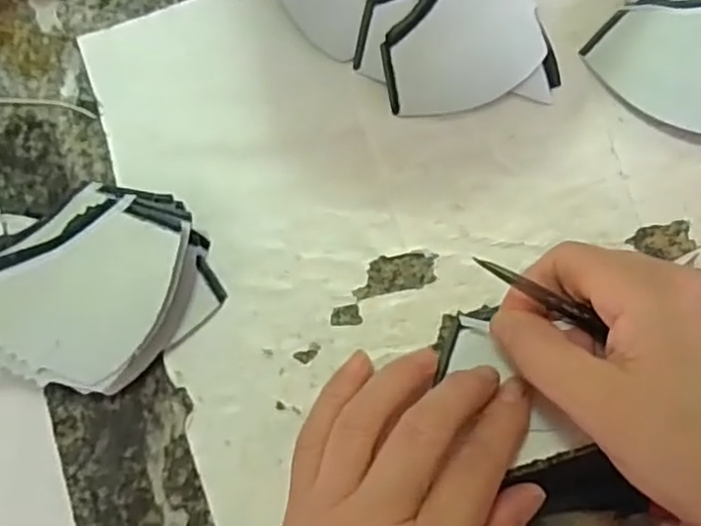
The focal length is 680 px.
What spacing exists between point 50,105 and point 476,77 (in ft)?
0.649

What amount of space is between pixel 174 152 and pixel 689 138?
23.4 centimetres

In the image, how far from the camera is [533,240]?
29.9 cm

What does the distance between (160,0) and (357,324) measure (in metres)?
0.178

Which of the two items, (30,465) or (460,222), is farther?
(30,465)

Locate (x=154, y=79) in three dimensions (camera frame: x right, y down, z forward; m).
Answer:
(-0.089, -0.086, 0.319)

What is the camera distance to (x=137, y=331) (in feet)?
0.963

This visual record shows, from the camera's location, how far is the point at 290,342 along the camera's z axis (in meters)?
0.313

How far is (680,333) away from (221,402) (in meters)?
0.195

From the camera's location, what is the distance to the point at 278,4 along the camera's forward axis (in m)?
0.310

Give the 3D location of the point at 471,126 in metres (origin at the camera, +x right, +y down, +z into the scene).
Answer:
(0.056, -0.063, 0.302)

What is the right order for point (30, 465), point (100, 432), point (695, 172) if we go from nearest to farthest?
point (695, 172) → point (100, 432) → point (30, 465)

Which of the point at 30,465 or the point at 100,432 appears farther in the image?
the point at 30,465

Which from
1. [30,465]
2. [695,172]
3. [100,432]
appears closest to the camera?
[695,172]

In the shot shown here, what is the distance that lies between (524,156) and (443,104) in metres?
0.044

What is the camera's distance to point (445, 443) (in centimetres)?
25.9

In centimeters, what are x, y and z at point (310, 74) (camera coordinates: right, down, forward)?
(-1.8, -8.7, 31.1)

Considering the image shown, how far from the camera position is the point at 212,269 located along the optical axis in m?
0.314

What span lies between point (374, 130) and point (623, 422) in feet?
0.528

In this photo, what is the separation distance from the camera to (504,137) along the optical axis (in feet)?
0.988

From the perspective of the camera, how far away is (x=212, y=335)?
12.47 inches

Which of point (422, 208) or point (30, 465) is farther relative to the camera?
point (30, 465)

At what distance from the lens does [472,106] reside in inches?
11.81
